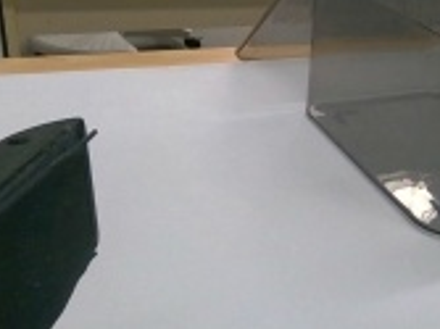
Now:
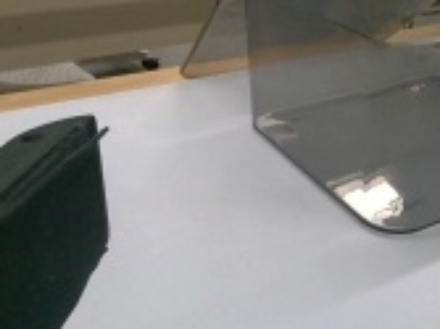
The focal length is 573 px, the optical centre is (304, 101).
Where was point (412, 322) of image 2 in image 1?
out of view
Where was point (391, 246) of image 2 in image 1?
[439, 247]
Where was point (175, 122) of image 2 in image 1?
[229, 101]
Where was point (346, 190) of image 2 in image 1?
[397, 187]
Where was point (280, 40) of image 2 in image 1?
[347, 32]
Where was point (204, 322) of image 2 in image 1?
[252, 297]
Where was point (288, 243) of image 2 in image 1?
[336, 232]
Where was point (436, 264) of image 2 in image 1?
out of view
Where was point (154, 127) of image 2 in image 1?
[208, 103]
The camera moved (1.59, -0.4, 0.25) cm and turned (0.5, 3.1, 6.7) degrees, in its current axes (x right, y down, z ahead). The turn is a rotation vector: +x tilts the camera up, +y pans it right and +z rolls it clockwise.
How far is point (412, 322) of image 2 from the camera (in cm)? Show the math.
In image 1: out of view, so can't triangulate
Depth by eye ≈ 22.6 cm
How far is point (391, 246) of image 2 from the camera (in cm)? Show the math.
In image 1: (439, 247)
Lens distortion: small
Corrected for the turn = (439, 247) rotated by (-0.5, -3.1, -6.7) degrees = (423, 236)
Disparity in x = 423 - 391 = 32 px
Pixels from centre = 423 - 304 = 119 px
Depth = (focal length * move right - pixels from centre * move ahead) / disparity = (573 * 1.59 - 119 * 0.25) / 32 = (911.07 - 29.75) / 32 = 881.32 / 32 = 27.5 cm
